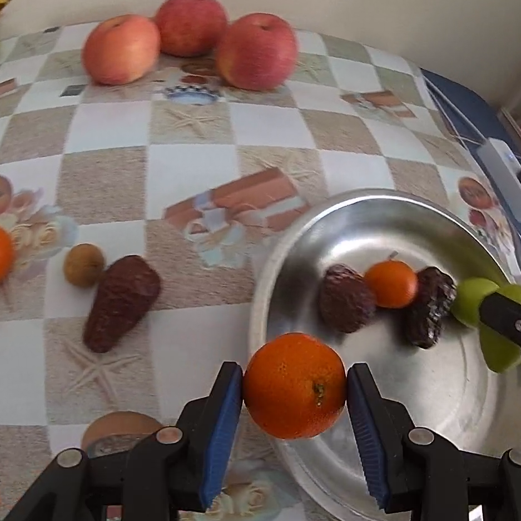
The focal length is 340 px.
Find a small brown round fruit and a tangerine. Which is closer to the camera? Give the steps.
Small brown round fruit: at (85, 262), depth: about 16.3 cm
Tangerine: at (295, 377), depth: about 10.5 cm
Depths: 10.5 < 16.3
Closer: tangerine
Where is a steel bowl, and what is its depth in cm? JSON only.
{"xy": [484, 410], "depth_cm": 22.3}
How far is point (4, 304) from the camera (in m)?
0.152
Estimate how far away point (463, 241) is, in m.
0.253
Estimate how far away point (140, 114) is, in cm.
23.1
